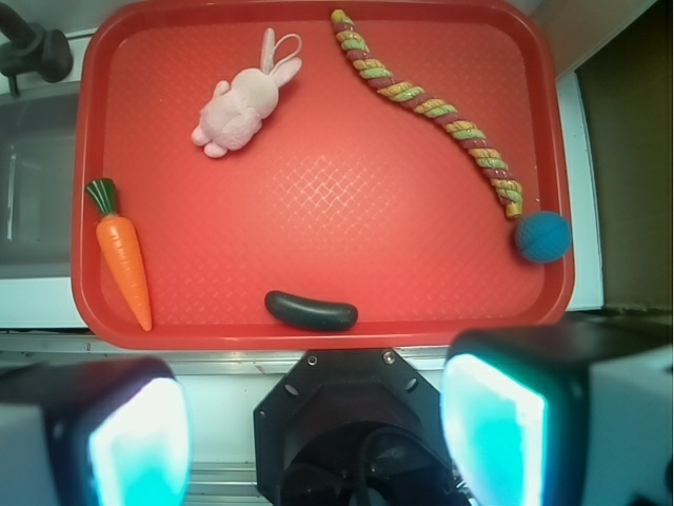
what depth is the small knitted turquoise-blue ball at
About 0.257 m
